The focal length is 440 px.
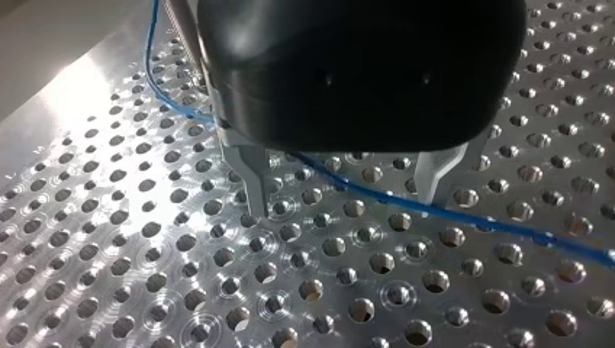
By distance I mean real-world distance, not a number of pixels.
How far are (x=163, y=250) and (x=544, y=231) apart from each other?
0.498 ft

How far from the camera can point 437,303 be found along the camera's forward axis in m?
0.15

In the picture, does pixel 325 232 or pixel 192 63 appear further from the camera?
pixel 192 63

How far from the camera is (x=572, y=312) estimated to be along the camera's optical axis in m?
0.14

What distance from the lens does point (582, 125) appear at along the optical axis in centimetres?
19.2

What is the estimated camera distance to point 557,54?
0.22 m

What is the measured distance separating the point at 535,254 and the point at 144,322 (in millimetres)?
147

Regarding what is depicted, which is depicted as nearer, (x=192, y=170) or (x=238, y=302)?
(x=238, y=302)

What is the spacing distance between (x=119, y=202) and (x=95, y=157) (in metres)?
0.04

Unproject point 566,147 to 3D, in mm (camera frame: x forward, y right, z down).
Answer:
(186, 107, -17)

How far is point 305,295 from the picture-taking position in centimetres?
16.7

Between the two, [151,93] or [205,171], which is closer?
[205,171]

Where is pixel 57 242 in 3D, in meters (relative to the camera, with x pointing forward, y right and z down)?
(0.203, -0.117, 0.025)

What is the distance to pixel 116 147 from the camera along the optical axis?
0.785ft

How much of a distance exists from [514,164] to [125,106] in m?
0.21

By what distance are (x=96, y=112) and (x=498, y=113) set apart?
8.77 inches

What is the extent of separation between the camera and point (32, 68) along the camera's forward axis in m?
0.31

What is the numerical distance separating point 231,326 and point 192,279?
28 mm

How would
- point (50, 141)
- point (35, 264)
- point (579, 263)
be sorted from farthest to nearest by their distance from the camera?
1. point (50, 141)
2. point (35, 264)
3. point (579, 263)

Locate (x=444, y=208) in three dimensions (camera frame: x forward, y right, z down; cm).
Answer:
(17.5, 5.2, 0.8)

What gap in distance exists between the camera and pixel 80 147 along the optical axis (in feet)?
0.80

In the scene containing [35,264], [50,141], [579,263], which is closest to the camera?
[579,263]

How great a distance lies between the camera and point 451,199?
0.588 feet
